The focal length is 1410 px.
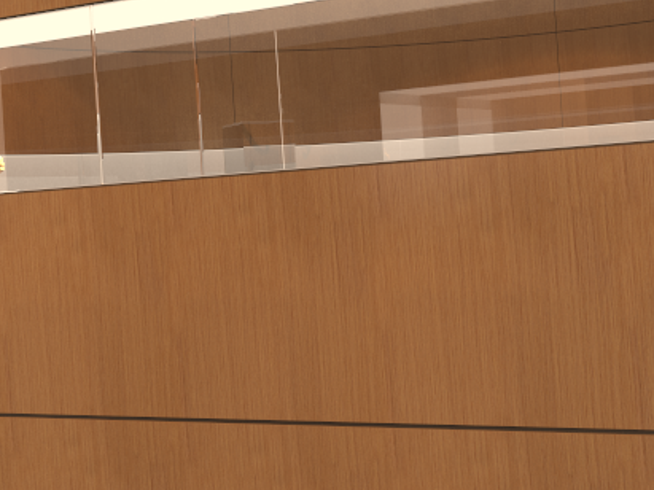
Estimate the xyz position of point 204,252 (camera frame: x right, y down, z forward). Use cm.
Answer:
(-26, 1, 300)

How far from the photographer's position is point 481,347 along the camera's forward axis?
8.76 ft

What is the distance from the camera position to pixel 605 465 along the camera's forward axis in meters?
2.55

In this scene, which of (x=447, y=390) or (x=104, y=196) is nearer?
(x=447, y=390)

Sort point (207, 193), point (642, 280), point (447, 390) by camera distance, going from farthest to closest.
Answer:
point (207, 193)
point (447, 390)
point (642, 280)

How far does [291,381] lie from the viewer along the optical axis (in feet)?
9.52

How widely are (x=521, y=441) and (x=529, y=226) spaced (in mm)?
401

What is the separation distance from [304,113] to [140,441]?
83 cm

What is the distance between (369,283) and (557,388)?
434 mm

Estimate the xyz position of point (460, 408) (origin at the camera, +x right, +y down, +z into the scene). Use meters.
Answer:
(0.26, 0.31, 2.70)

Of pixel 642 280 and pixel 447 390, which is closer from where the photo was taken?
pixel 642 280

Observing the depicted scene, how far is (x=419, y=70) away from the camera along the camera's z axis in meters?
2.71

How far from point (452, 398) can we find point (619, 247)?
17.7 inches

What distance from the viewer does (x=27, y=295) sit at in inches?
129

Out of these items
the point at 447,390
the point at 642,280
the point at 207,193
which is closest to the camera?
the point at 642,280

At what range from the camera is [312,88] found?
284 centimetres

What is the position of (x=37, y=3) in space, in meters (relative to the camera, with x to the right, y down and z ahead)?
(-0.66, -0.55, 3.21)

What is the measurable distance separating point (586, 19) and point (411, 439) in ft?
2.87

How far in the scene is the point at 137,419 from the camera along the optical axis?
313 centimetres

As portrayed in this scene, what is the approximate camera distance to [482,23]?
2.63 metres

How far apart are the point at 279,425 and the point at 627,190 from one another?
2.94ft

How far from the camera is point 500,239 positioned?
8.65 ft
